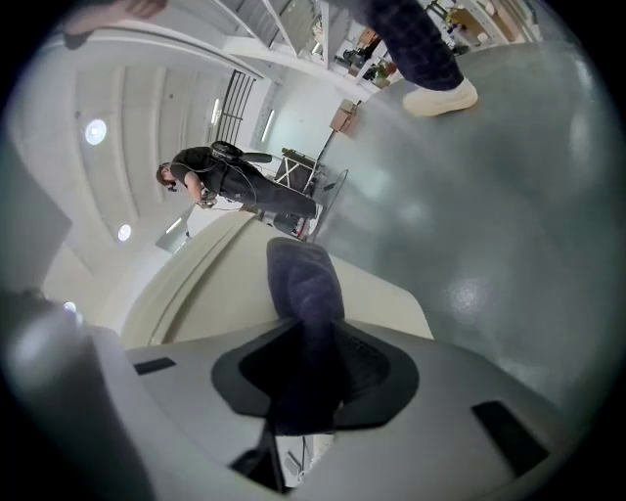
Query: From where this photo was taken, how far away is the dark purple cloth in m?
Result: Roughly 0.09 m.
Query: What is the distance between the camera and point (349,114) in m?
Result: Maybe 1.92 m.
